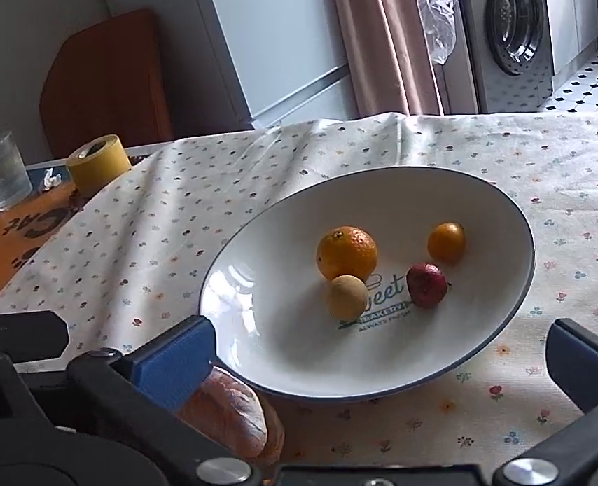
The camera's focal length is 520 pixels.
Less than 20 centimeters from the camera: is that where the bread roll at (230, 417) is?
No
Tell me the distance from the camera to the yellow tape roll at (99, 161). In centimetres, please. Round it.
62 centimeters
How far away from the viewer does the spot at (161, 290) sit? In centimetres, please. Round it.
42 centimeters
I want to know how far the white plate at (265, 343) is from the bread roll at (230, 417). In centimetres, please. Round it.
8 centimeters
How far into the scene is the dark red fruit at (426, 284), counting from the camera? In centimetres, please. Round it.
31 centimeters
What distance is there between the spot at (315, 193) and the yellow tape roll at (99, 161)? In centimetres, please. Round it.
35 centimeters
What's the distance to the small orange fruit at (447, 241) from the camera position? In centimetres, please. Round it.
33 centimeters
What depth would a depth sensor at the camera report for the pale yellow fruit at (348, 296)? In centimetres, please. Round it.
32 centimeters
